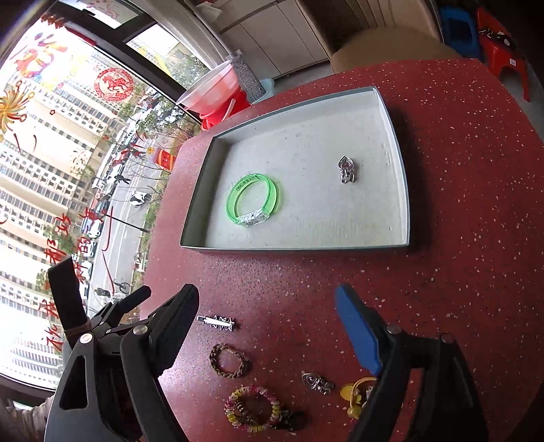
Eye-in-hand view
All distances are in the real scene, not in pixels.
distance the spot at pixel [190, 161] and the spot at pixel [168, 86]
No need to be exact. 953 millimeters
Find the depth of the spot at pixel [371, 135]. No need to be exact. 213 millimeters
Can you tell how much farther the camera is from the spot at pixel [190, 161] than from the spot at pixel [220, 325]? No need to be exact. 202 millimeters
What depth does the camera see the spot at pixel [288, 221] at? No need to be exact. 241 millimeters
